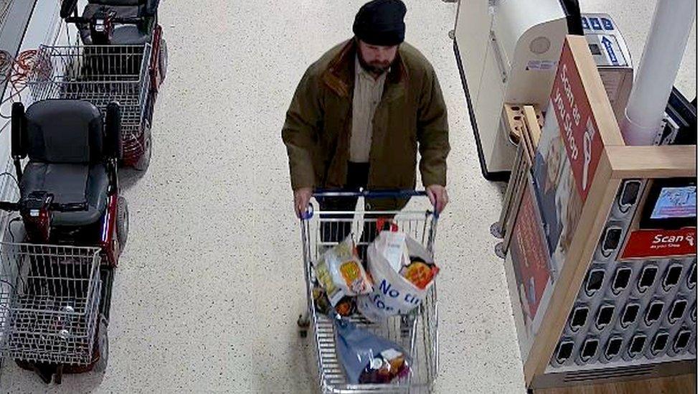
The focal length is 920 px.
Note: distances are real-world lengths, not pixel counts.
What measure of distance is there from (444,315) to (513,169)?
82cm

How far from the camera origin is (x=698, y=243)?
7.43 ft

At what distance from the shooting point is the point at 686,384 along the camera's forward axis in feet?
14.3

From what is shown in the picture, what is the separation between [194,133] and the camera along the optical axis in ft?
17.7

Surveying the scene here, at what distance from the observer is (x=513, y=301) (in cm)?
457

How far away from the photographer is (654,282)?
378 cm

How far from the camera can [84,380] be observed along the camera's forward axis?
13.8 feet

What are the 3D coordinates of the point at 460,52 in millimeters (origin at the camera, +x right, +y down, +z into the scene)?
(710, -929, 5867)

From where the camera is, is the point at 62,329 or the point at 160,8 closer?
the point at 62,329

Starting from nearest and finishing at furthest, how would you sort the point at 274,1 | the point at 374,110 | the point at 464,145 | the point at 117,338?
the point at 374,110 < the point at 117,338 < the point at 464,145 < the point at 274,1

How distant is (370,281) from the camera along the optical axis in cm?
354

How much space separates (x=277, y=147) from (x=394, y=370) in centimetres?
205

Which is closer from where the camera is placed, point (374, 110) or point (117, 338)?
point (374, 110)

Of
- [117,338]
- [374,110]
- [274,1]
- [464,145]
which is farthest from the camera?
[274,1]

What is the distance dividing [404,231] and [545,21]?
49.9 inches

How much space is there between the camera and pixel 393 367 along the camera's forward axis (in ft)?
11.9

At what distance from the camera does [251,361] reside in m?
4.28

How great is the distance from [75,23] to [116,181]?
117 cm

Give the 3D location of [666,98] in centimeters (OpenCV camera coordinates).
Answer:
(112, -35, 325)

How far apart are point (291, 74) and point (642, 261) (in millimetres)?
2858

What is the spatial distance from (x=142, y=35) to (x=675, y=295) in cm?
325

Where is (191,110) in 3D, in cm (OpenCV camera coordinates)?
(-96, -52, 553)

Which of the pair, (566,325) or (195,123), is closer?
(566,325)
